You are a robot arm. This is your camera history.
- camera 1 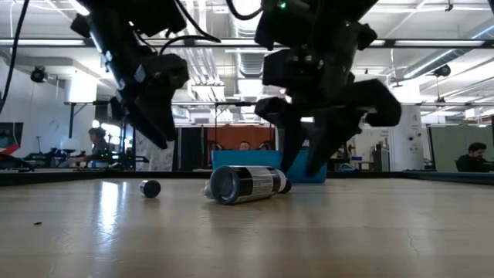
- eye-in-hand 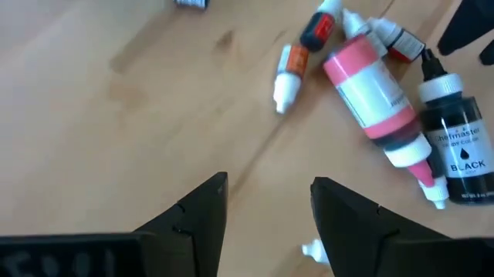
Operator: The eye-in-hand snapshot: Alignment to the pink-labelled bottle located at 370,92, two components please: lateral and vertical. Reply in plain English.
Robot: The move is 70 millimeters to the right and 30 millimeters up.
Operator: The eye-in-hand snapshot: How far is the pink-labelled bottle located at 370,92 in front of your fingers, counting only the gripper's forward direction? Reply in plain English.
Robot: Around 69 millimeters to go.
